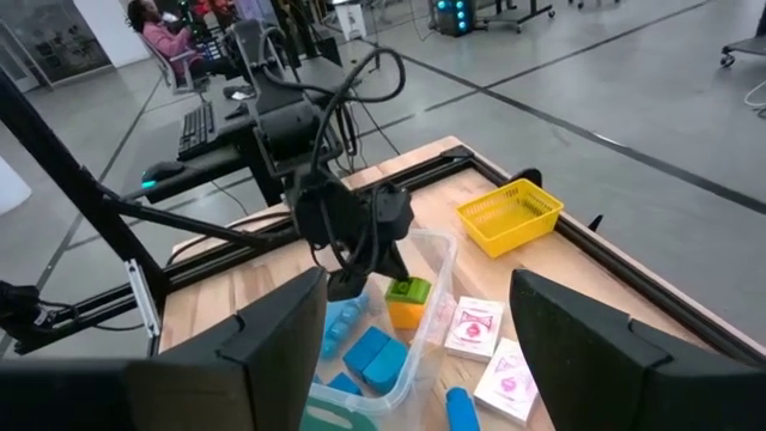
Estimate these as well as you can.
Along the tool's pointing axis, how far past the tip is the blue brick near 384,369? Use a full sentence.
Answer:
Along where the gripper points, the separation between its tips and the blue brick near 384,369 is 0.315m.
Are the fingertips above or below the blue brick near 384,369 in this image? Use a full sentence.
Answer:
In the image, the fingertips are above the blue brick near 384,369.
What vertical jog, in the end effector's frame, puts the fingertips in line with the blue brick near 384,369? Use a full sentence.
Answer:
In the end effector's frame, the vertical correction needed to align with the blue brick near 384,369 is 0.315m down.
